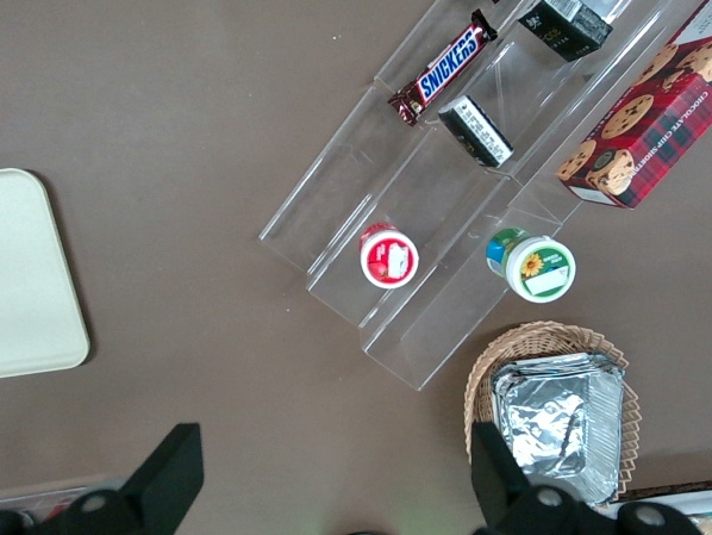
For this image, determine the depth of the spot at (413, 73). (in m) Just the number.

0.541

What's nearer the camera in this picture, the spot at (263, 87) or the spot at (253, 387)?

spot at (263, 87)

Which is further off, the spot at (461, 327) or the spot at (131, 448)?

spot at (131, 448)

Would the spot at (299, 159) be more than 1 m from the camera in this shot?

Nope

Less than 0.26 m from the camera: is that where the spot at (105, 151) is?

Nope

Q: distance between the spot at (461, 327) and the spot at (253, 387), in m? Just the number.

0.292

